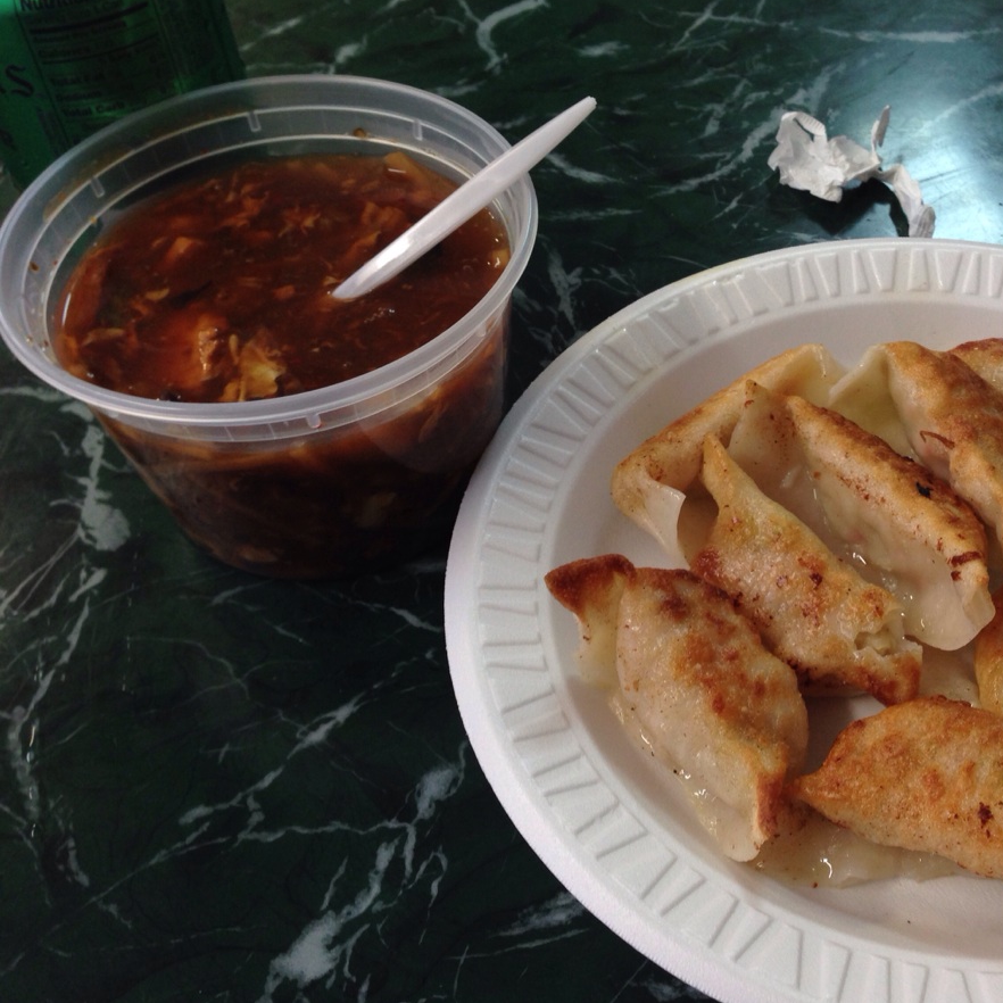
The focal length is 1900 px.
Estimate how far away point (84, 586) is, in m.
0.47
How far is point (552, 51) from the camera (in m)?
0.62
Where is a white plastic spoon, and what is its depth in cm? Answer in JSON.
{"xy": [463, 205], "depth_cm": 44.1}
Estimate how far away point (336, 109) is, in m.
0.49
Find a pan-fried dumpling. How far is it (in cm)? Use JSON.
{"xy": [987, 805], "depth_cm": 39.6}
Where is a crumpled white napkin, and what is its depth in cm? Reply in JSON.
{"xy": [843, 166], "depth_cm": 56.5}
